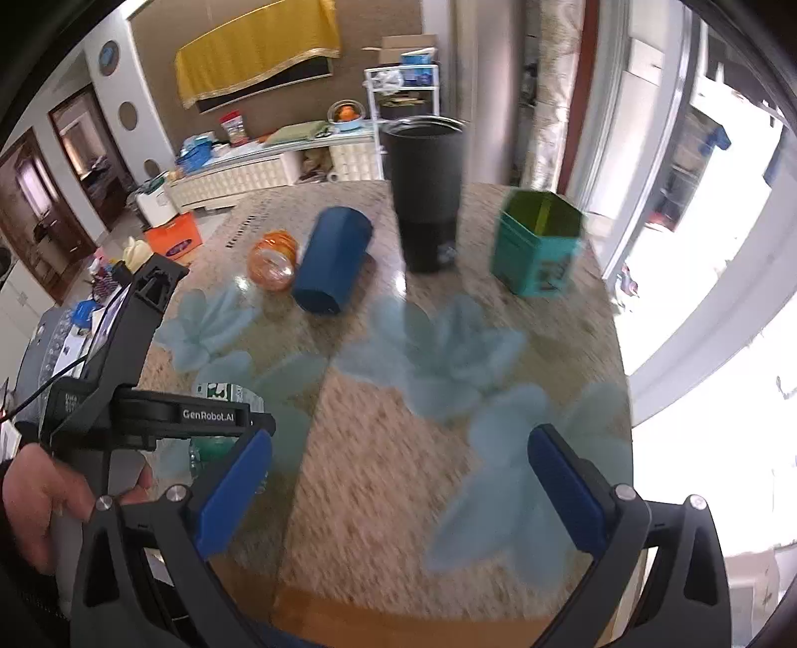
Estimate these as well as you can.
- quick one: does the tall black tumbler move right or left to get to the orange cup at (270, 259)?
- Left.
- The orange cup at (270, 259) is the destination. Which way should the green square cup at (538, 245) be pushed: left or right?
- Left.
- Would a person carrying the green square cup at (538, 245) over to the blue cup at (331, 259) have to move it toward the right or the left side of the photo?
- Left.
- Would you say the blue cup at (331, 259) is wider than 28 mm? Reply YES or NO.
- YES.
